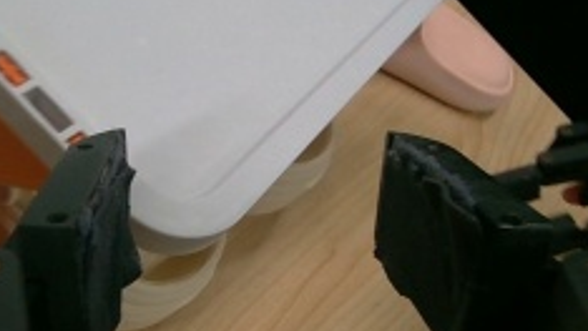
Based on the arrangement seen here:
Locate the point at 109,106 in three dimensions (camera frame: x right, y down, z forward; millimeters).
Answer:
(-44, -14, 125)

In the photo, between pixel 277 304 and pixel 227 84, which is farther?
pixel 277 304

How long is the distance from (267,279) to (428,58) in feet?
0.768

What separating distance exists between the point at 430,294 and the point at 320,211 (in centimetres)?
28.1

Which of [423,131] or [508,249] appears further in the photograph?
[423,131]

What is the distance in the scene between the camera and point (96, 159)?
8.5cm

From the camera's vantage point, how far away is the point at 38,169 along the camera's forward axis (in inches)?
5.21

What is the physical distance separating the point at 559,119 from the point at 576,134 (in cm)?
27.4

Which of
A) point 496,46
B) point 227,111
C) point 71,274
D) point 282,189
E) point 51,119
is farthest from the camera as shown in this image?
point 496,46

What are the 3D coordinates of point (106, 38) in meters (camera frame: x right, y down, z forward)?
(-0.048, -0.033, 0.134)

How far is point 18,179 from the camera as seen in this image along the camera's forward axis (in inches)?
5.55

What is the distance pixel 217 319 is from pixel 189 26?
192 millimetres

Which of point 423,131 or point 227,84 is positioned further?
point 423,131

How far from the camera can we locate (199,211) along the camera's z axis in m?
0.125

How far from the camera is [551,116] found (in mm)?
574

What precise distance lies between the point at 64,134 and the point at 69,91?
12 millimetres

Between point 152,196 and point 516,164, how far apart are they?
0.444 metres

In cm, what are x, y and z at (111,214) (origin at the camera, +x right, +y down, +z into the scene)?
(-2.9, 0.8, 8.2)

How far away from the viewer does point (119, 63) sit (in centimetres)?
13.2

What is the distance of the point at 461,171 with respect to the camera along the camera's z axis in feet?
0.287

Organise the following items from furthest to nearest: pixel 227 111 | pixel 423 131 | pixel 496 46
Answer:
pixel 496 46 → pixel 423 131 → pixel 227 111

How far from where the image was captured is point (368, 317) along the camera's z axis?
1.145ft

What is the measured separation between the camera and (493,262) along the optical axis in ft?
0.244
